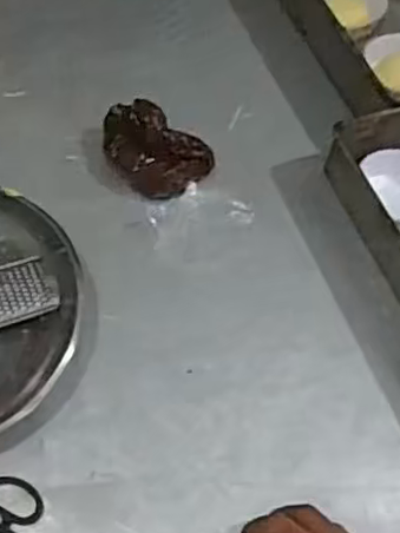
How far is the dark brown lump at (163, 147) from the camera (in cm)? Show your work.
Opposite edges: (109, 108), (201, 181)
Real size ≈ 11.0 cm
Size in pixels = √((201 − 109)² + (181 − 108)²) = 117 px
Focal length ≈ 730 px
Distance from the camera = focal length × real size ÷ size in pixels = 730 × 11.0 ÷ 117 = 68.6 cm
